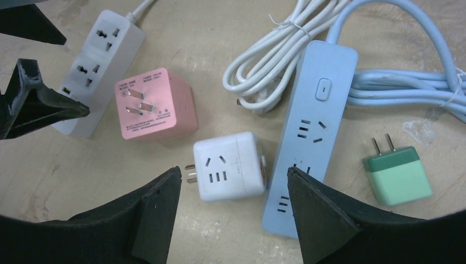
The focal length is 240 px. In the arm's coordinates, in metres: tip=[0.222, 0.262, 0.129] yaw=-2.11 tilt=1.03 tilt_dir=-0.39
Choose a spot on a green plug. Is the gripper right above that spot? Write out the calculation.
Green plug: pixel (395, 172)
Spot straight below the gripper: (251, 179)
Gap right in the picture ≈ 0.122 m
Gap up in the picture ≈ 0.005 m
Picture right, in the arm's axes = (cos(yaw), sin(yaw)) = (cos(-2.11), sin(-2.11)) = (-0.513, -0.858)
Picture up, in the arm's axes = (-sin(yaw), cos(yaw)) = (0.858, -0.513)
Move = gap right · picture right + gap up · picture up = 0.122 · (-0.513, -0.858) + 0.005 · (0.858, -0.513) = (-0.058, -0.107) m
Goal = tip + move = (0.222, 0.262) + (-0.058, -0.107) = (0.164, 0.155) m
Length of the move = √((-0.058)² + (-0.107)²) = 0.122 m
Lined up (within 0.02 m)? 0.122 ≥ 0.02, so no
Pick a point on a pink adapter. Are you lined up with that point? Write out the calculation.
Pink adapter: pixel (154, 94)
Spot straight below the gripper: (251, 179)
Gap right in the picture ≈ -0.092 m
Gap up in the picture ≈ 0.079 m
Picture right, in the arm's axes = (cos(yaw), sin(yaw)) = (cos(-2.11), sin(-2.11)) = (-0.513, -0.858)
Picture up, in the arm's axes = (-sin(yaw), cos(yaw)) = (0.858, -0.513)
Move = gap right · picture right + gap up · picture up = -0.092 · (-0.513, -0.858) + 0.079 · (0.858, -0.513) = (0.115, 0.038) m
Goal = tip + move = (0.222, 0.262) + (0.115, 0.038) = (0.337, 0.300) m
Length of the move = √(0.115² + 0.038²) = 0.121 m
Lined up (within 0.02 m)? 0.121 ≥ 0.02, so no
